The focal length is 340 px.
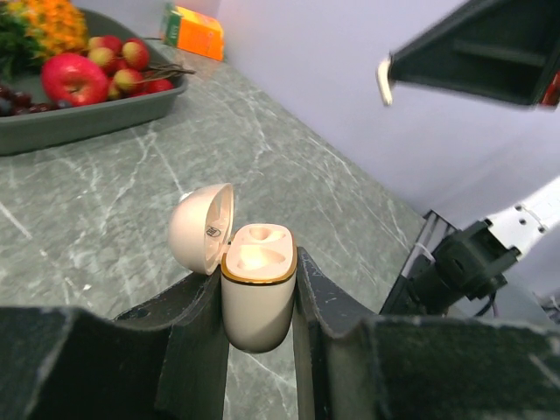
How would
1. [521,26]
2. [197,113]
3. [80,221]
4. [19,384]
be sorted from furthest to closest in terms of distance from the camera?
[197,113] → [80,221] → [521,26] → [19,384]

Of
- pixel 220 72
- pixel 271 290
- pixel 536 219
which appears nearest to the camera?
pixel 271 290

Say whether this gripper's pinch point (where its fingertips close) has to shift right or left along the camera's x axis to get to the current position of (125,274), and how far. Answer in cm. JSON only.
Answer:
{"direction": "left", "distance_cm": 15.3}

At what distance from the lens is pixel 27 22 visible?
451 millimetres

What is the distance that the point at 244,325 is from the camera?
0.101m

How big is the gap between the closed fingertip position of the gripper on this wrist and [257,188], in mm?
406

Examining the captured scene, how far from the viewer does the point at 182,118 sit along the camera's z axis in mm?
594

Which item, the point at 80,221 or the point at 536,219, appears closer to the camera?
the point at 80,221

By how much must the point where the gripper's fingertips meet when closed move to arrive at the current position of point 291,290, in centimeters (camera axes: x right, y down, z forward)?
(1.0, 0.6, -4.5)

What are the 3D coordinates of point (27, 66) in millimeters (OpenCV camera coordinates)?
(-356, -207, 480)

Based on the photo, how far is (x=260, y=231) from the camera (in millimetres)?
132

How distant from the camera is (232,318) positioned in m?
0.102

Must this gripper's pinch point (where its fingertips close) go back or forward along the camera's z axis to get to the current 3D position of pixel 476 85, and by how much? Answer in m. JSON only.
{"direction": "forward", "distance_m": 0.049}

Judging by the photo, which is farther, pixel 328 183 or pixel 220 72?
pixel 220 72

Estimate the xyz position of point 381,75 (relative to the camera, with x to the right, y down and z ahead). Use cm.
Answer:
(6.3, -8.3, 20.7)

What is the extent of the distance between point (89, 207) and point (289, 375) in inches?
11.41

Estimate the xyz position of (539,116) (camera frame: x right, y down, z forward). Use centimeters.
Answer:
(45.5, -16.7, 59.1)

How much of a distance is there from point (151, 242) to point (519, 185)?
653mm

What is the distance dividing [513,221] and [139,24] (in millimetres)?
803

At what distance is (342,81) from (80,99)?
52.1cm

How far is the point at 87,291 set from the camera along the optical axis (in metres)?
0.325

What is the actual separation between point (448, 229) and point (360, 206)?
0.764 ft

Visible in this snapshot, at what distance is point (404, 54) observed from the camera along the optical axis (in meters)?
0.199

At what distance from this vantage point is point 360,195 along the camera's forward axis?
26.65 inches

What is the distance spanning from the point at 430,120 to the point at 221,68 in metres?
0.482

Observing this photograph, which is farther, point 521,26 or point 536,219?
point 536,219

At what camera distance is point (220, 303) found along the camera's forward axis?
102 mm
